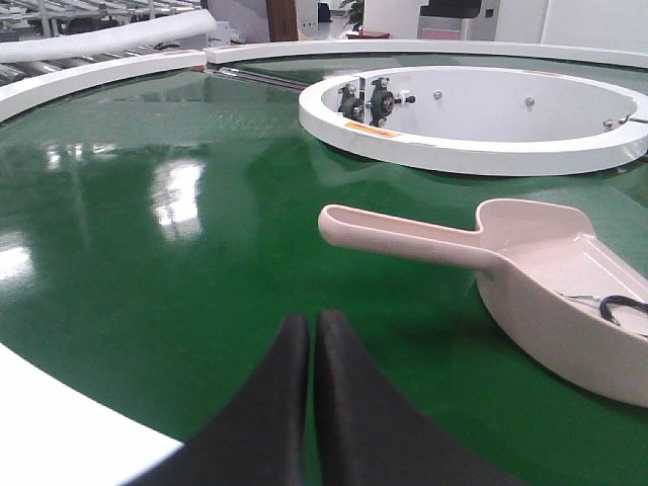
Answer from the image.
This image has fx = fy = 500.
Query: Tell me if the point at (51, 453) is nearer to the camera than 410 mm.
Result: yes
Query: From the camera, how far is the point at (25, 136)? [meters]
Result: 0.775
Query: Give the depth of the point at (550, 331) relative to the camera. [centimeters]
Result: 30.9
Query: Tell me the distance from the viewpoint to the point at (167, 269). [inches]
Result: 17.2
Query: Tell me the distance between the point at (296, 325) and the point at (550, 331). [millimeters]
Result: 258
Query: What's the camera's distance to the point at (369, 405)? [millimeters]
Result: 78
